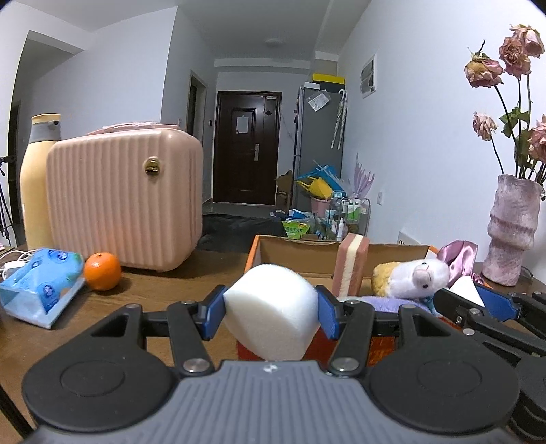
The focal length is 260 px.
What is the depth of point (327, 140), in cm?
287.5
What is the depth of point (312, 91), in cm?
269.8
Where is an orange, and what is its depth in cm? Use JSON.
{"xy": [102, 272], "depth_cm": 31.8}
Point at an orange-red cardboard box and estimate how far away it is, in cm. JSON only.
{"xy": [254, 249], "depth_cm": 36.0}
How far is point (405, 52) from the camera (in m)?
1.201
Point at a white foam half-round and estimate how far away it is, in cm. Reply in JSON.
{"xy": [270, 311], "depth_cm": 12.2}
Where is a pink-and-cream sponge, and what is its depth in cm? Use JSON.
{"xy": [350, 270], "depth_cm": 30.6}
